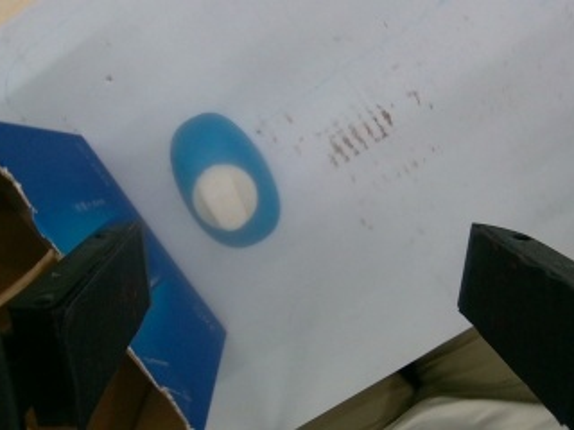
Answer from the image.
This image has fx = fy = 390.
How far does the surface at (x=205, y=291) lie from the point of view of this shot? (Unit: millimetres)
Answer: Its depth is about 394 mm.
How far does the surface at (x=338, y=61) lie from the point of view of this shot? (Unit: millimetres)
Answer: Its depth is about 370 mm.
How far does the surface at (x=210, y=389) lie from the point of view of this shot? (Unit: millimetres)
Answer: Its depth is about 293 mm.
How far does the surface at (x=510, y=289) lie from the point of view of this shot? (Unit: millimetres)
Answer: Its depth is about 85 mm.
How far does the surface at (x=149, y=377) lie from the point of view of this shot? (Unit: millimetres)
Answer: Its depth is about 233 mm.
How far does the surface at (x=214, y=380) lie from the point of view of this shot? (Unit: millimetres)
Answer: Its depth is about 307 mm.
